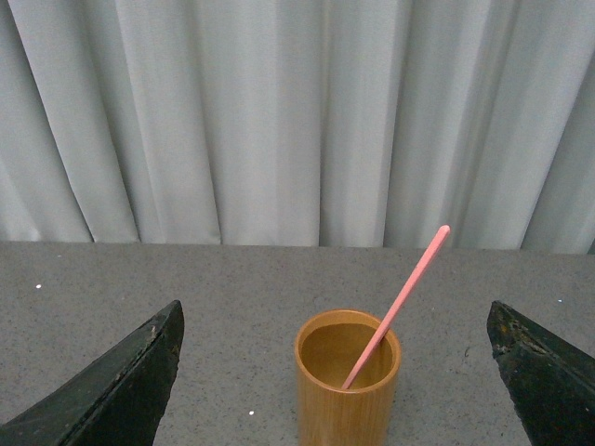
Query: How far from the tips of my gripper is the cup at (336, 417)?
Options: 5.2 cm | 10.4 cm | 21.0 cm | 2.6 cm
Result: 21.0 cm
